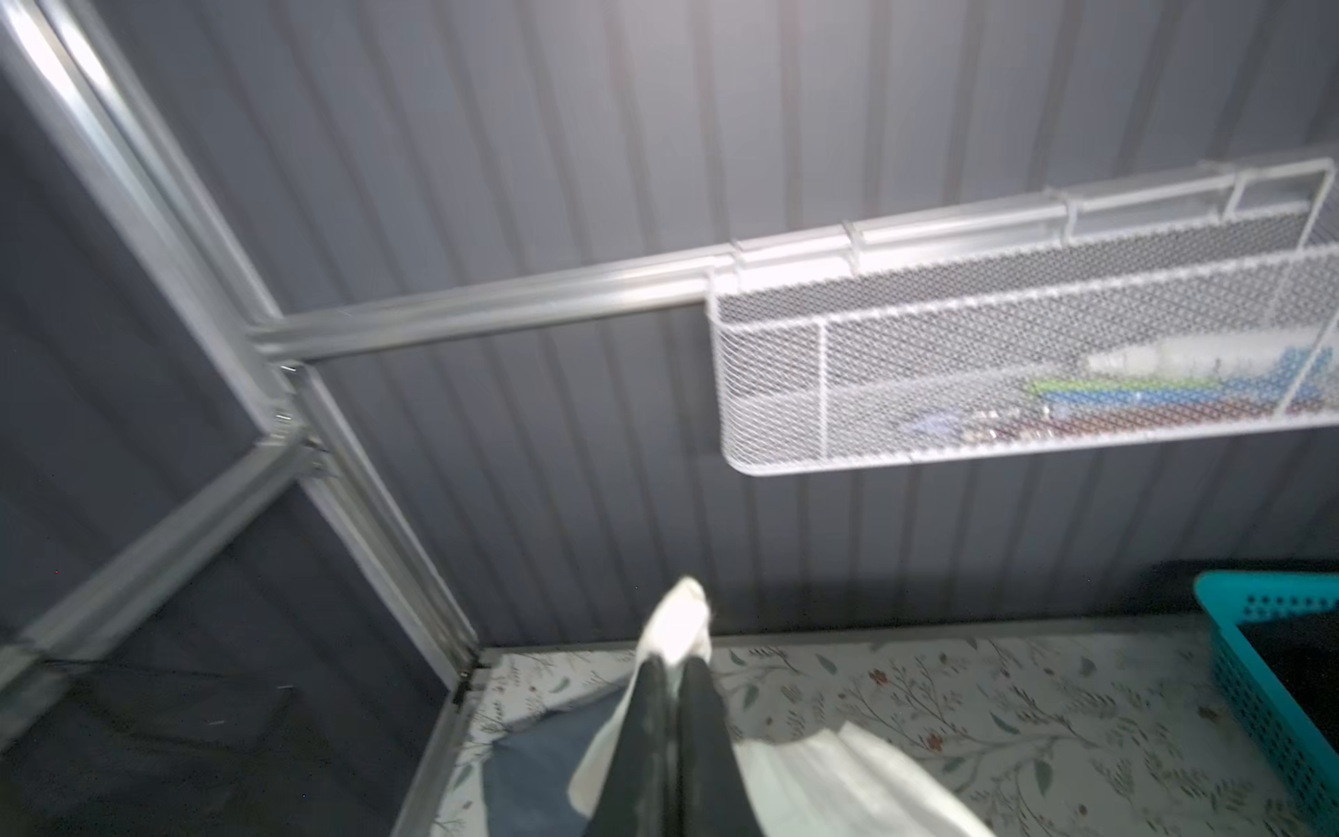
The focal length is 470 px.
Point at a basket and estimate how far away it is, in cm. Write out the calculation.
Position in the image: (904, 341)
Opposite edges: (1018, 208), (1044, 450)
Apparent size = √((1044 - 1018)² + (450 - 208)²) = 243 px
Actual size ≈ 15.9 cm
Depth = focal length × actual size / apparent size = 470 × 15.9 / 243 = 30.8 cm
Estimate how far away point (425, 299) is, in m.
0.41
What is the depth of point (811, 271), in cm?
35.8
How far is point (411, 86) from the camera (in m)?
0.34
